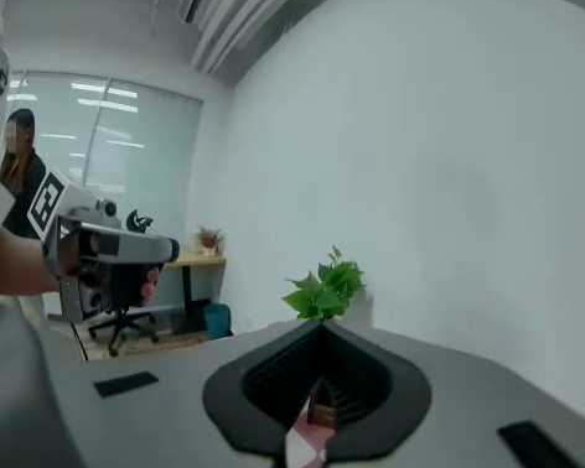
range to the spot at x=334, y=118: 0.69 m
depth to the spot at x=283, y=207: 0.96 m
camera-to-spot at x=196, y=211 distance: 1.96 m
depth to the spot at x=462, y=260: 0.36 m
